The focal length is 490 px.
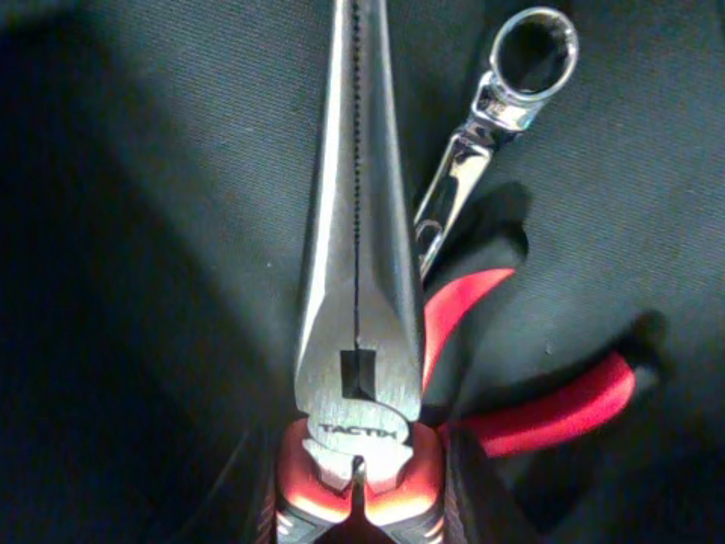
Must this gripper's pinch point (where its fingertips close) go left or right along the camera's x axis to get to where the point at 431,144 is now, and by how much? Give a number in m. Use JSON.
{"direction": "right", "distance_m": 0.018}

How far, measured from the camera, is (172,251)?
0.139 metres

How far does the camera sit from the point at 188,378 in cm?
15.7

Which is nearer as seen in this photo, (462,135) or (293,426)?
(293,426)

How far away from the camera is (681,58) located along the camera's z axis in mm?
112

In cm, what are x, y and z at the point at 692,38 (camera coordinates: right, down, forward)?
(7.5, -5.3, 11.0)

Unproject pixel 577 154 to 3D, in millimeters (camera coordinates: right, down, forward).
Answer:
(54, -29, 123)

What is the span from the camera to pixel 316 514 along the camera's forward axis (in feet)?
0.264

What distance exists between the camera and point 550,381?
0.153 m

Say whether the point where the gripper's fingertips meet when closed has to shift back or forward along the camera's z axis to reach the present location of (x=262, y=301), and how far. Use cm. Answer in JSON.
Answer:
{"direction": "forward", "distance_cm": 5.0}

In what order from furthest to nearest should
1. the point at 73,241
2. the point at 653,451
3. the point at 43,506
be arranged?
1. the point at 653,451
2. the point at 73,241
3. the point at 43,506

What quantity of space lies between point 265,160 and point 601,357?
114 mm

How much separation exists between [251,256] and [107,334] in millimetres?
51

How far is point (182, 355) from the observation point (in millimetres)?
154

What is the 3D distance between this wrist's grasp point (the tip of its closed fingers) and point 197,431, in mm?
89

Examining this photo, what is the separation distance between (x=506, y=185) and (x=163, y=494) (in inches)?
5.12

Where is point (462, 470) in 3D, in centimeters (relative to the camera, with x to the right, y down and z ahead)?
(1.5, 2.9, 7.2)

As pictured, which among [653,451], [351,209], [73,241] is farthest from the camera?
[653,451]

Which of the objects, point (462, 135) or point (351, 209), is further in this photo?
point (462, 135)

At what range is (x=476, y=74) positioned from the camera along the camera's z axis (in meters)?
0.115

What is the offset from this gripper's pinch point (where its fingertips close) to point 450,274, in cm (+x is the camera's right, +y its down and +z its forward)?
(2.4, -3.4, 3.5)

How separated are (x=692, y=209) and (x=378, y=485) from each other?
108 mm

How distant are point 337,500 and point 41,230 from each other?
0.111 meters

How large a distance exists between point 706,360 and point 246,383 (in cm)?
14.1

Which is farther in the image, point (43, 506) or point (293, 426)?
point (43, 506)

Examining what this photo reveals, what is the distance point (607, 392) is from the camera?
14.3cm

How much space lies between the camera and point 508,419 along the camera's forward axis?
155 millimetres
